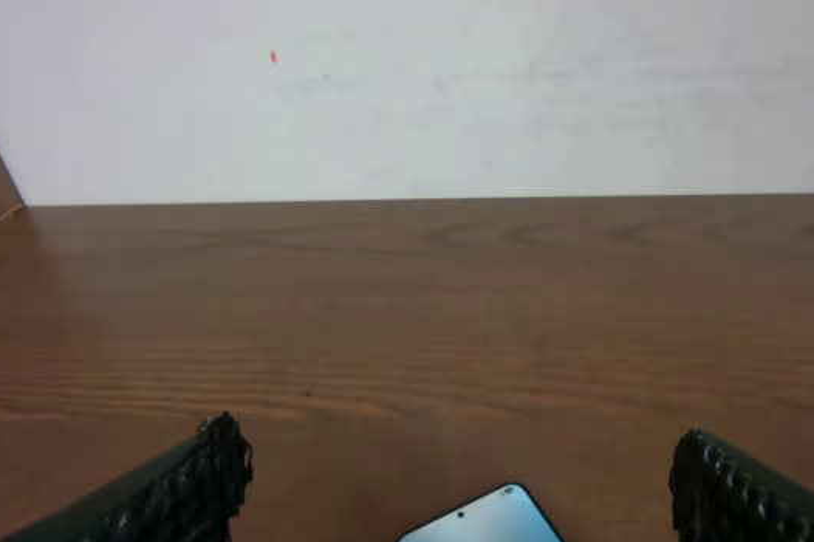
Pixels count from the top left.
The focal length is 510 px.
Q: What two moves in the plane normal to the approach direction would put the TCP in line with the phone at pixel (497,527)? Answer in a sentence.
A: The alignment correction needed for the phone at pixel (497,527) in the gripper's own frame is 0.8 inches right and 5.8 inches down.
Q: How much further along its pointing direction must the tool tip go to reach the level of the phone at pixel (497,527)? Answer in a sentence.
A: The forward distance from the fingertips along the tool axis to the phone at pixel (497,527) is 3.8 inches.
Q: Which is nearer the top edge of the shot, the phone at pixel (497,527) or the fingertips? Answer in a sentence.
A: The fingertips are closer to the top edge than the phone at pixel (497,527).
